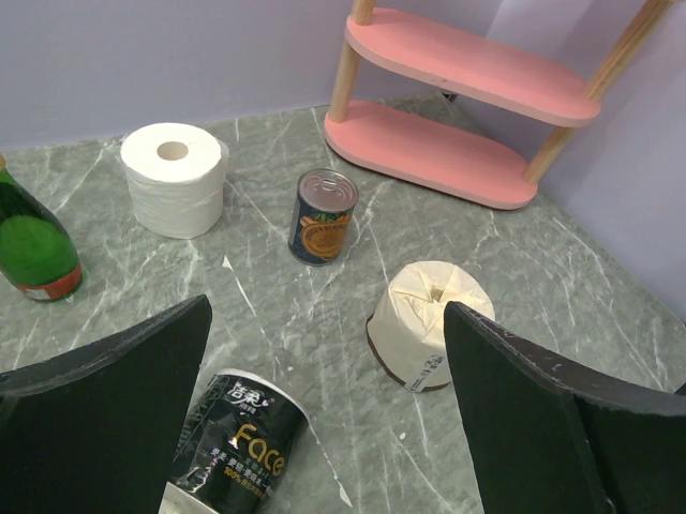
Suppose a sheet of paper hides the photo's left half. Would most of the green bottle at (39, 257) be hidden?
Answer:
Yes
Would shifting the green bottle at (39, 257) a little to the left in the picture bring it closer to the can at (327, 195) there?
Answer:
No
